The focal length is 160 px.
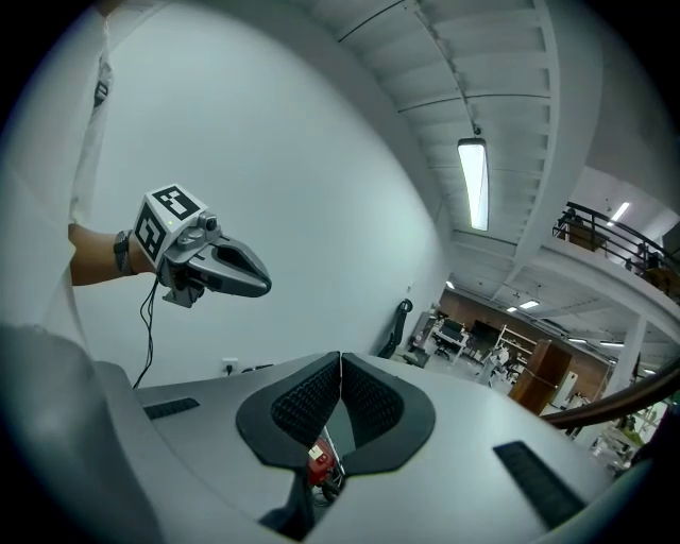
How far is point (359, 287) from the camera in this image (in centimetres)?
128.1

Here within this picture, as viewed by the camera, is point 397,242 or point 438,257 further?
point 438,257

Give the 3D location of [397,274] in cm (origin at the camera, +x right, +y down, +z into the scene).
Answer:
(58.3, 1.5, 160.1)

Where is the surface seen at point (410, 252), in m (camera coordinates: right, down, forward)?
(0.736, -0.221, 1.620)

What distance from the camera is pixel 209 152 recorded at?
43.8cm

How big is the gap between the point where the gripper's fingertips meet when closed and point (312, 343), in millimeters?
1185

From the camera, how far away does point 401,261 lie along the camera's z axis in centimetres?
155.5

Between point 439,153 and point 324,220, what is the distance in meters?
1.371

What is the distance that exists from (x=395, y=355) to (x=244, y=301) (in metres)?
1.643

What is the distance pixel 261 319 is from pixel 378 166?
1.246m

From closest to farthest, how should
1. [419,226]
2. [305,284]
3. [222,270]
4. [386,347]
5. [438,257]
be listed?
[222,270], [305,284], [419,226], [386,347], [438,257]

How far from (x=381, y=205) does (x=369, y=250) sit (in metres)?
0.352

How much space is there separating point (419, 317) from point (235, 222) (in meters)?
2.873

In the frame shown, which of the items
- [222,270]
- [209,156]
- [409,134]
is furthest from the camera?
[409,134]

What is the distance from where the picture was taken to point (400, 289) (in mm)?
1743

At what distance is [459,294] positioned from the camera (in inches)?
204.35

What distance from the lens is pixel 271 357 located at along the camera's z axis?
96.3 centimetres

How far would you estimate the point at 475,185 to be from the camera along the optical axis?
94.7 cm

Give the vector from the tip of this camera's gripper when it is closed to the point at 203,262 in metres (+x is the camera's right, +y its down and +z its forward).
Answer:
(-0.147, -0.064, 0.041)

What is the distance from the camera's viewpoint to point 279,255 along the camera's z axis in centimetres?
79.4

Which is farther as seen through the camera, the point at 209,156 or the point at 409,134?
the point at 409,134

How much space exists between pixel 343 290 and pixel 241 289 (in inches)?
39.95

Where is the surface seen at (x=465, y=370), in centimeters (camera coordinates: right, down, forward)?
(373.6, 291.5, 366.1)

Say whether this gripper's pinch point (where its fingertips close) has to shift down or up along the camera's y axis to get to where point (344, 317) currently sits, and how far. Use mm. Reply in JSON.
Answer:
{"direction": "down", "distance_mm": 308}

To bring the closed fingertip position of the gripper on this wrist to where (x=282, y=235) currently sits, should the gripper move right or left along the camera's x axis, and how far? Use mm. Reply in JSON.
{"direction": "left", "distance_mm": 289}

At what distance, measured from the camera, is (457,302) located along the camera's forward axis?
5173 mm
